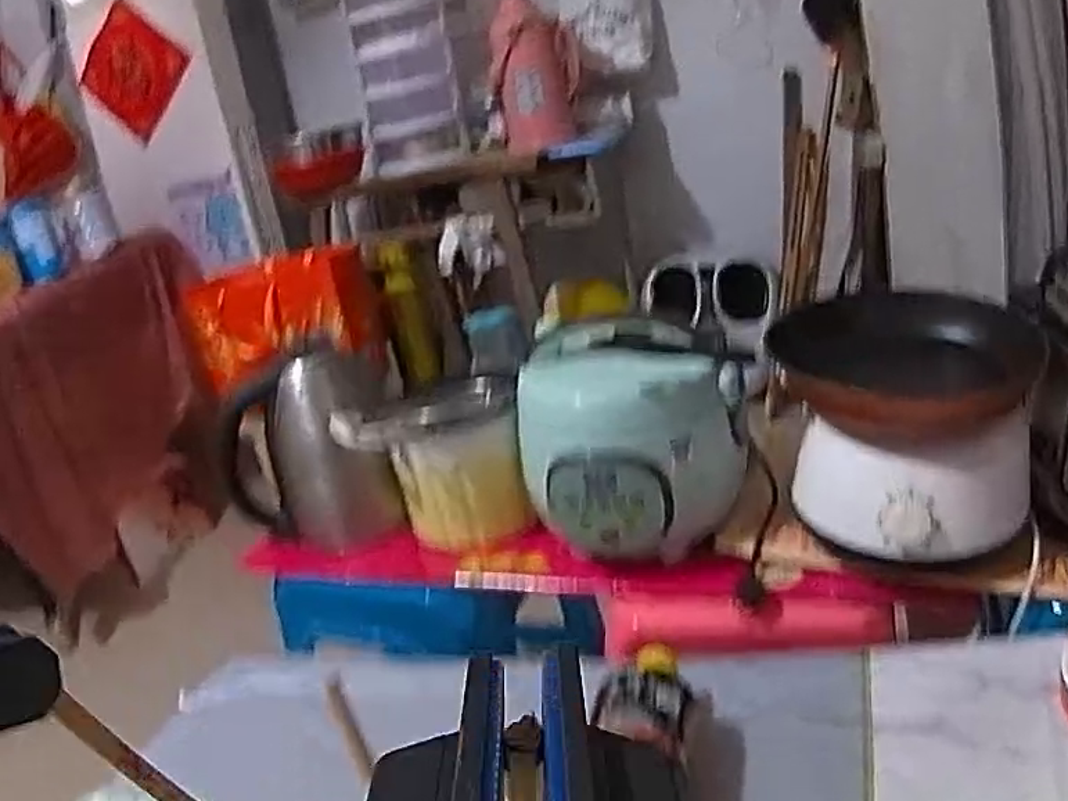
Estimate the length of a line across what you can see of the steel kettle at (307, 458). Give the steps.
Real size ≈ 22.5 cm
Endpoints: (292, 349), (321, 548)
Apparent size = √((321 - 292)² + (548 - 349)²) = 201 px
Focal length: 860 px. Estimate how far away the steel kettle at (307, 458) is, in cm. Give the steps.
Distance = focal length · real size / apparent size = 860 · 22.5 / 201 = 96.3 cm
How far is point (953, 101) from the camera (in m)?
1.661
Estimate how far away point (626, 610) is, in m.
0.764
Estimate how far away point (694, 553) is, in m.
0.794
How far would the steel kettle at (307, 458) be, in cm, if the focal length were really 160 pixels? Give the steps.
Distance = focal length · real size / apparent size = 160 · 22.5 / 201 = 17.9 cm
